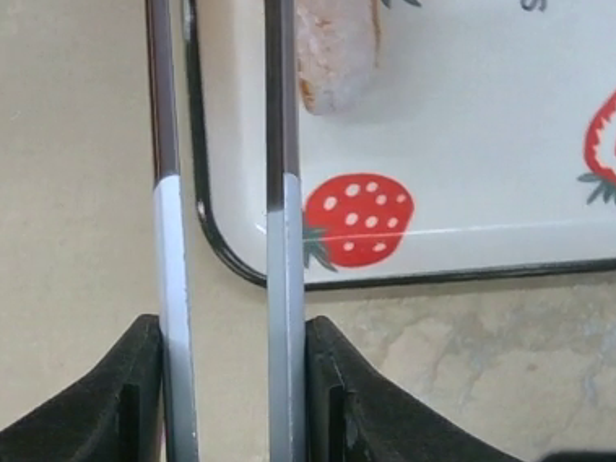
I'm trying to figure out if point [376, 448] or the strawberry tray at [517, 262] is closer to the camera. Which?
Of point [376, 448] and the strawberry tray at [517, 262], nearest the camera position is point [376, 448].

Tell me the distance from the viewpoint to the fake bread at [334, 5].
In this image, the depth of the fake bread at [334, 5] is roughly 297 millimetres.

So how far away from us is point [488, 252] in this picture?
The distance between the camera and point [488, 252] comes out to 339 millimetres.

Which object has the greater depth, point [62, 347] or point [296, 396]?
Of point [62, 347] and point [296, 396], the more distant from the viewpoint is point [62, 347].

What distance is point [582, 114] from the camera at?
In camera coordinates, point [582, 114] has a depth of 343 millimetres.

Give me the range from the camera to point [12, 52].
Point [12, 52] is at a depth of 331 millimetres.

